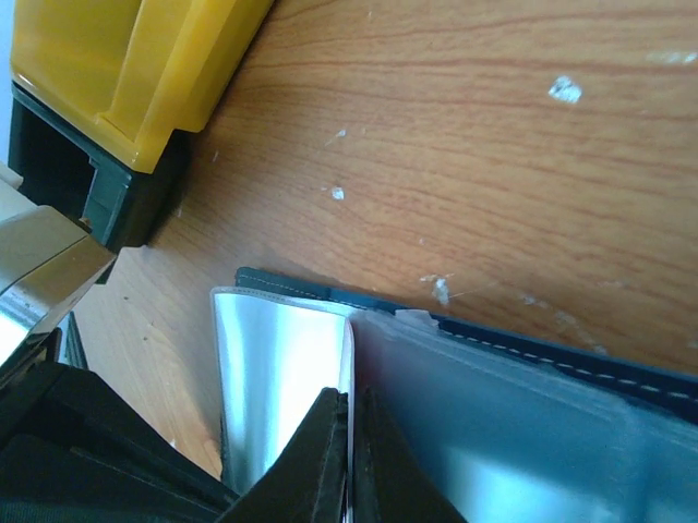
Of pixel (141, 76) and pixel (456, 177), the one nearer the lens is pixel (456, 177).
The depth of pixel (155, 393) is 262 mm.
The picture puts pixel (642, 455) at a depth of 68 mm.
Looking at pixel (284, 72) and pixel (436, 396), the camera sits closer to pixel (436, 396).
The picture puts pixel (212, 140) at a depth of 213 mm.
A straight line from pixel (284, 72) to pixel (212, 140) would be 69 mm long.
